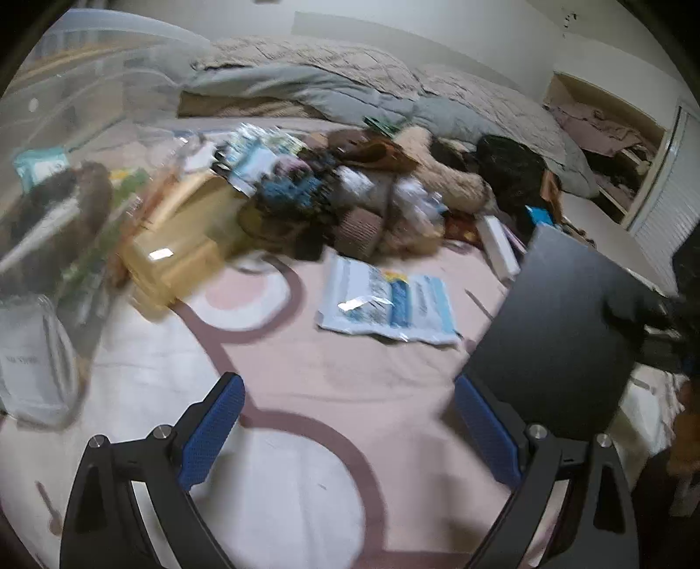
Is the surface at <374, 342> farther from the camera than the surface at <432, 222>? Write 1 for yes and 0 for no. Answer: 0
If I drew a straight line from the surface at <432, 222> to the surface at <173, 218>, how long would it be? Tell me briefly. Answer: ~22.0 centimetres
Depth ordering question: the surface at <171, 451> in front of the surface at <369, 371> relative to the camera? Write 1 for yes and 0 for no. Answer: 1
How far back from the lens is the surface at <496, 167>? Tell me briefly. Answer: About 22.6 centimetres.
